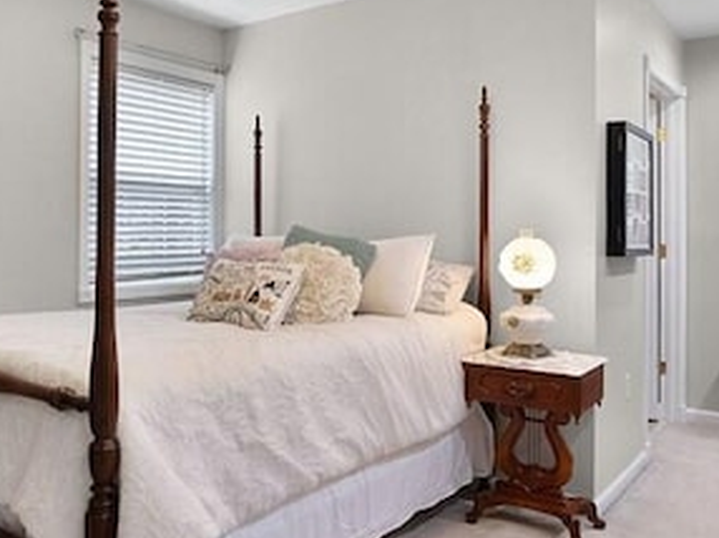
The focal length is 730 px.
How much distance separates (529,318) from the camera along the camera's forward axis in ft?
10.2

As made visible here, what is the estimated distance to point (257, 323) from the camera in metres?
2.63

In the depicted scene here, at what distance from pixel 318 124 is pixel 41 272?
1714mm

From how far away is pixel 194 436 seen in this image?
1974 mm

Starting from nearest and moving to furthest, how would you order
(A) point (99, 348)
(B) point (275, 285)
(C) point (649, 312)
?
(A) point (99, 348), (B) point (275, 285), (C) point (649, 312)

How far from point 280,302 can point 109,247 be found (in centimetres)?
97

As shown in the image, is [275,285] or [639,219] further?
[639,219]

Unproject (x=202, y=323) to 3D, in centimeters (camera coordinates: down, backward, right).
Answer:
(19, -275, -60)

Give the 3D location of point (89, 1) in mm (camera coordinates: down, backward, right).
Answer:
(-1405, -3617, -1417)

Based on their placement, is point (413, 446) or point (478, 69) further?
point (478, 69)

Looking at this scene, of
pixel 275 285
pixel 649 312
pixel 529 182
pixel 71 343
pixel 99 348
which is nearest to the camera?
pixel 99 348

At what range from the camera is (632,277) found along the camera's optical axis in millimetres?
3820

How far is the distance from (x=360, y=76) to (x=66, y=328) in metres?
2.22

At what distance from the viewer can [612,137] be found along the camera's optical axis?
3309 millimetres

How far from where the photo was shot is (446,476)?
318 cm

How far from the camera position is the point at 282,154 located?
4.35 metres

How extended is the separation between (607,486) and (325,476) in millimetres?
1659

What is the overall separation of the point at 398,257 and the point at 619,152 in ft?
3.63

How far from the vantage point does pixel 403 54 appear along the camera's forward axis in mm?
3845

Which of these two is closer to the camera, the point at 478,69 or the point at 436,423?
the point at 436,423

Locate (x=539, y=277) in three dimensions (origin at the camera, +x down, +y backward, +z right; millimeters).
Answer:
(23, -3183, 763)

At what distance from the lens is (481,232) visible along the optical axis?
11.5ft

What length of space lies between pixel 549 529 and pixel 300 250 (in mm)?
1558
